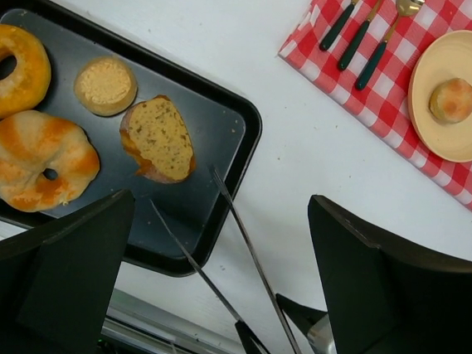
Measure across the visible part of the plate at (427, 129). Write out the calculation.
Actual size ≈ 19.5 cm
Edge pixels: (452, 31), (452, 162)
Size in the image = 162 - 31 = 131 px
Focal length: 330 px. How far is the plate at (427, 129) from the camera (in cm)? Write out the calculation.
Depth = focal length · actual size / size in the image = 330 · 19.5 / 131 = 49.1 cm
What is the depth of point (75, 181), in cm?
36.8
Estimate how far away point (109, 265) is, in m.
0.12
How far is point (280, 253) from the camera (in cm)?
46.3
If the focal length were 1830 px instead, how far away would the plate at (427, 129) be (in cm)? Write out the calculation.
Depth = focal length · actual size / size in the image = 1830 · 19.5 / 131 = 272.4 cm
